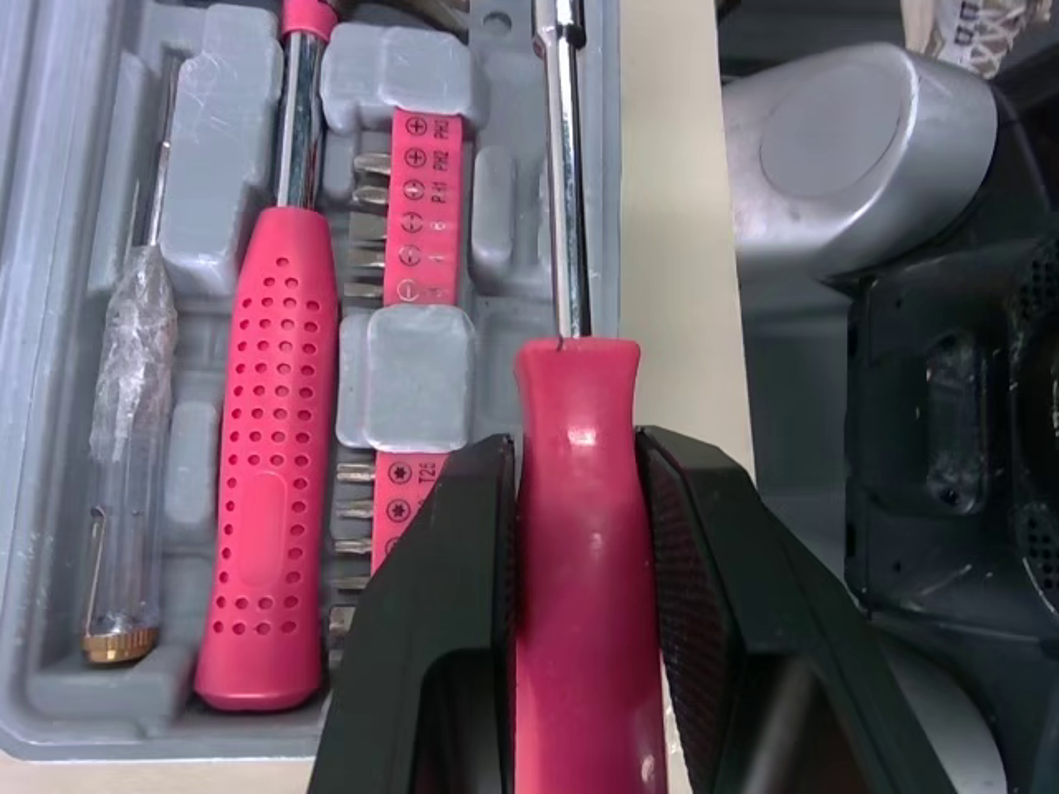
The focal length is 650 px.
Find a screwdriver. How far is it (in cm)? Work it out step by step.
Pixel: (258, 657)
Edge pixels: (229, 353), (335, 358)
Size in the image = sqrt((335 - 229)^2 + (358 - 353)^2) = 106 px
Physical size: about 2.1 cm
Depth = focal length * physical size / size in the image = 650 * 2.1 / 106 = 12.9 cm
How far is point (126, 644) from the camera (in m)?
0.12
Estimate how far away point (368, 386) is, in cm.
13.2
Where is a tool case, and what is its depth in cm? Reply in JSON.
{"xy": [83, 62], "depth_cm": 13.7}
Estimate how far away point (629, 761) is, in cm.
7.9
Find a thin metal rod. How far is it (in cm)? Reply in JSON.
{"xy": [568, 197], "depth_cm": 10.0}
